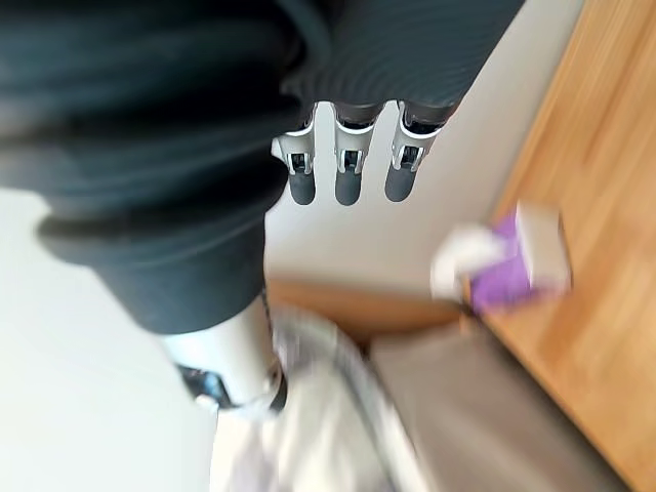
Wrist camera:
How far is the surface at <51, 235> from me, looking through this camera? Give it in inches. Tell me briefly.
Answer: Its depth is about 2.2 inches.
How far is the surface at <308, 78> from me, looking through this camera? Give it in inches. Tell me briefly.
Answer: Its depth is about 2.7 inches.
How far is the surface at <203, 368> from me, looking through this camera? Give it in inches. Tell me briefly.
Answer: Its depth is about 4.0 inches.
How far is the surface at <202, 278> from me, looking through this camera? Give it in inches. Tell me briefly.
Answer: Its depth is about 2.8 inches.
